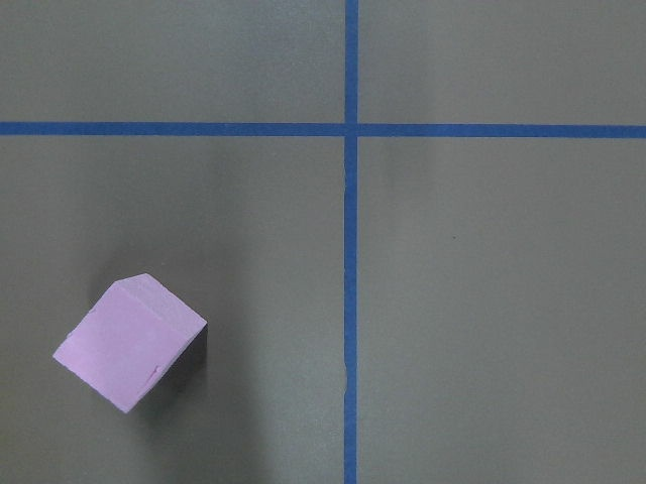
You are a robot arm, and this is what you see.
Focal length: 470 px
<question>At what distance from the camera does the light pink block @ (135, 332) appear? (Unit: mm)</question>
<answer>It's about 293 mm away.</answer>
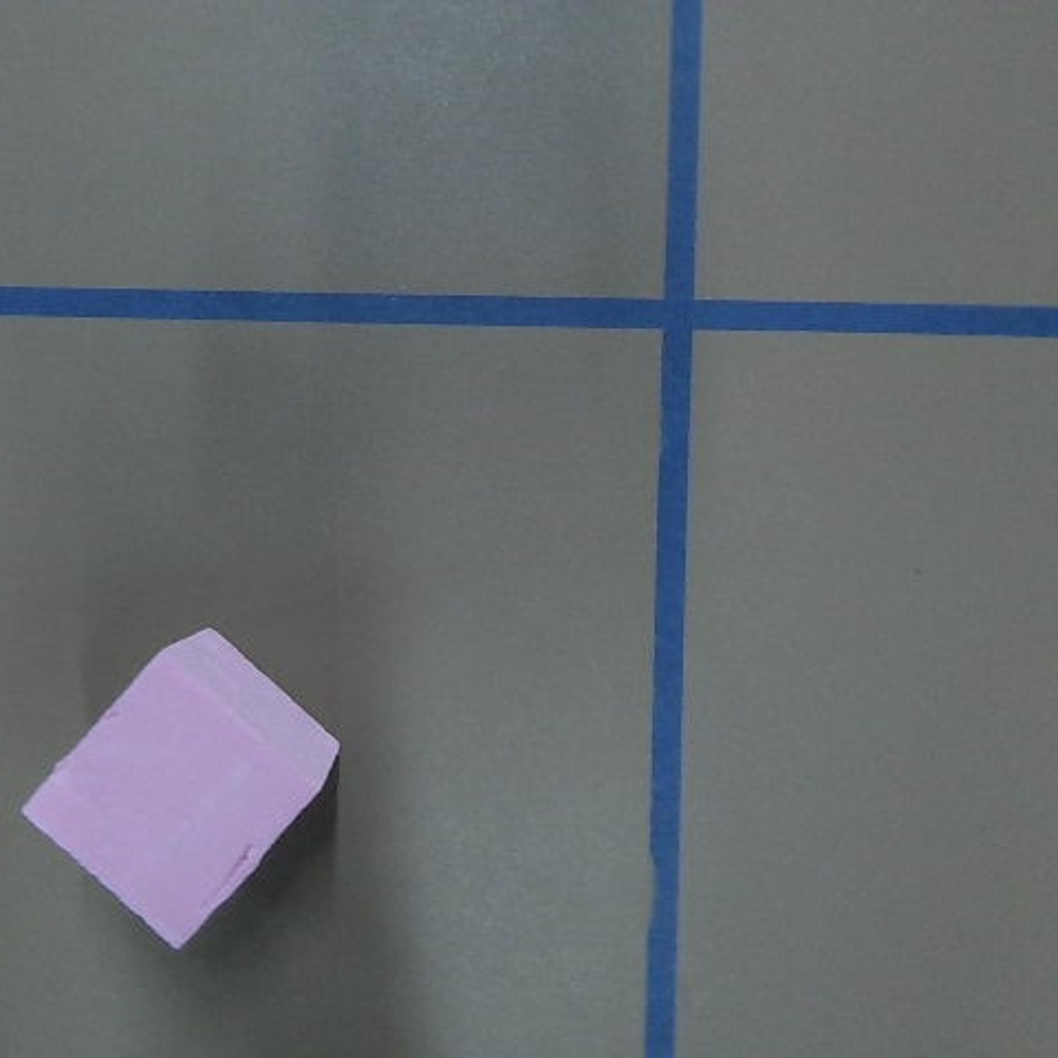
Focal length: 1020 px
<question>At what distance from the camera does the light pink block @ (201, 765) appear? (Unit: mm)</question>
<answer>It's about 284 mm away.</answer>
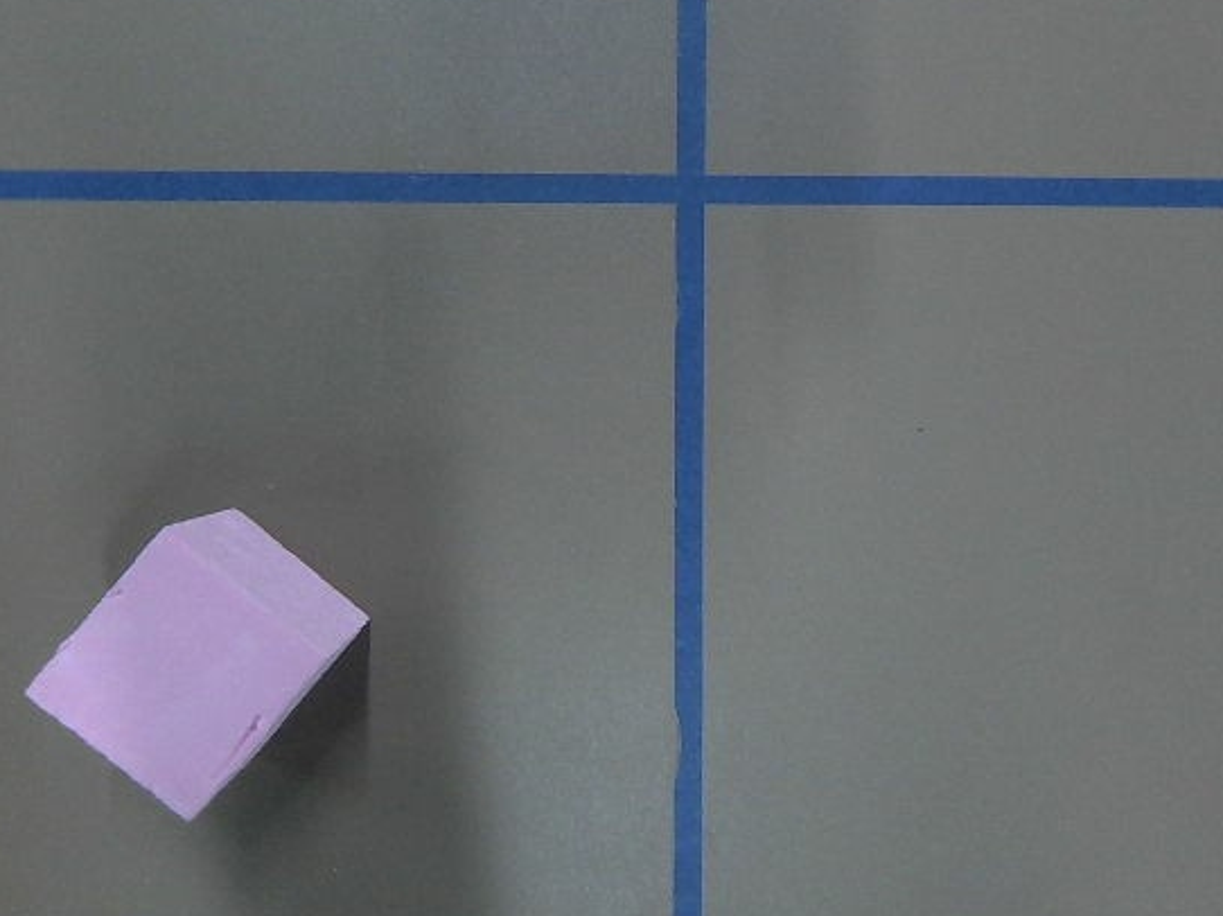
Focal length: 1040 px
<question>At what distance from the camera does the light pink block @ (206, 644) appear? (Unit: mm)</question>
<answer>It's about 293 mm away.</answer>
